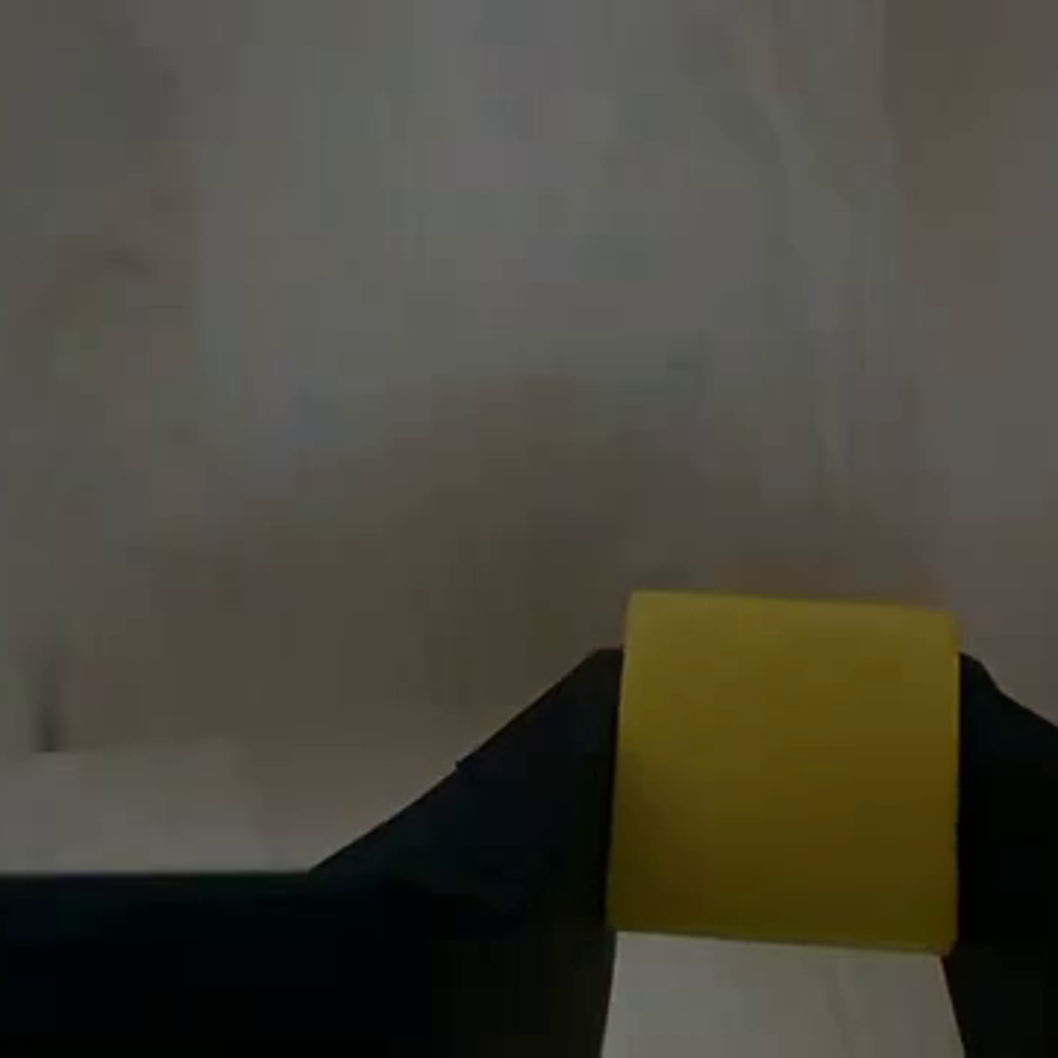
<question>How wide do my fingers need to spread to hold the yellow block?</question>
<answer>Probably around 2.9 cm.</answer>
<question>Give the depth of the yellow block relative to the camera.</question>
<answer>Its depth is about 8.1 cm.</answer>
